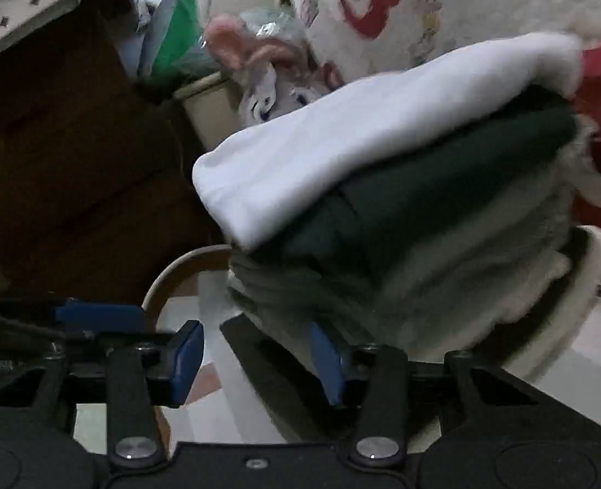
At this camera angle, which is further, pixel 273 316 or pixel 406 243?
pixel 273 316

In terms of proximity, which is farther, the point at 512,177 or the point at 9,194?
the point at 9,194

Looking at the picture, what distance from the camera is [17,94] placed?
46.4cm

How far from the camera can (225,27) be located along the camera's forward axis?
0.70 metres

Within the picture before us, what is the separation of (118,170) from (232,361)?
338mm

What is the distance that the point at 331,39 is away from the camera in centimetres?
72.7

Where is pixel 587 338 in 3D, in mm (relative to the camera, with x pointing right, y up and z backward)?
(304, -99, -340)

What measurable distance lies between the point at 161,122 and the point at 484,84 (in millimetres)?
515

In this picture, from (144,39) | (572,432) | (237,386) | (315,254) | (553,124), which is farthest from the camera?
(144,39)

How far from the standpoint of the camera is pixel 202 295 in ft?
2.10

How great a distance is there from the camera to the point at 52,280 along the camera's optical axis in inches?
22.32

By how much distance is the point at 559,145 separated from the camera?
26.7 centimetres

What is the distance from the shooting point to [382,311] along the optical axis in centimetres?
23.2

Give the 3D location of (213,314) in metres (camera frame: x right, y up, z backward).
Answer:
(-0.134, -0.110, -0.617)

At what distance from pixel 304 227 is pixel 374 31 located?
57.1 centimetres

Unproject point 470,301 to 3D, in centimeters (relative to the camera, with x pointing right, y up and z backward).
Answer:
(12.3, -4.1, -27.3)

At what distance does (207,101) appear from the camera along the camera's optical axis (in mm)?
769

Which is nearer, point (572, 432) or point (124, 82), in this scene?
point (572, 432)

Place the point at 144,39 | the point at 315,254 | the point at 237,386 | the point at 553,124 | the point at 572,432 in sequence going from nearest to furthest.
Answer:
the point at 572,432
the point at 315,254
the point at 553,124
the point at 237,386
the point at 144,39

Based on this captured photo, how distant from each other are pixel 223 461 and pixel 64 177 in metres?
0.61

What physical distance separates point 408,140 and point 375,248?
67 millimetres

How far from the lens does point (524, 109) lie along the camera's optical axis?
251mm

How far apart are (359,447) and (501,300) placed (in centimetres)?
28.4
